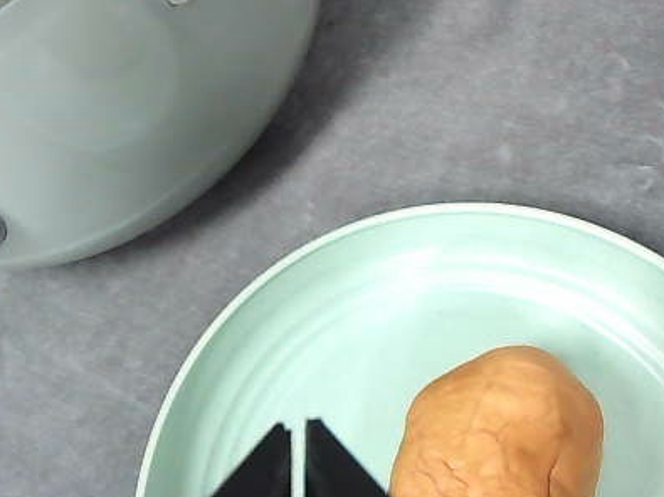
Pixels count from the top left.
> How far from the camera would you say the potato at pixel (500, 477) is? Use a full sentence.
The distance between the lens and the potato at pixel (500, 477) is 18.8 cm.
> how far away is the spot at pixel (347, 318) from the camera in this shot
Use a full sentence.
The distance from the camera to the spot at pixel (347, 318) is 27.2 cm.
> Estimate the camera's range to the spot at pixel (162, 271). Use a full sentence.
The spot at pixel (162, 271) is at a depth of 31.4 cm.
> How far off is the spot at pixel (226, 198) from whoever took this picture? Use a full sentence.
From the lens, the spot at pixel (226, 198) is about 32.0 cm away.
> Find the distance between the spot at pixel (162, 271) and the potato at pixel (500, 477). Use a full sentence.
The 3D distance between the spot at pixel (162, 271) and the potato at pixel (500, 477) comes to 17.5 cm.
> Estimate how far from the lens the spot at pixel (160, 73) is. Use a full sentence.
Judging by eye, the spot at pixel (160, 73) is 24.5 cm from the camera.
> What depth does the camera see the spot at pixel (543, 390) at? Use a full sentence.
From the lens, the spot at pixel (543, 390) is about 19.9 cm away.
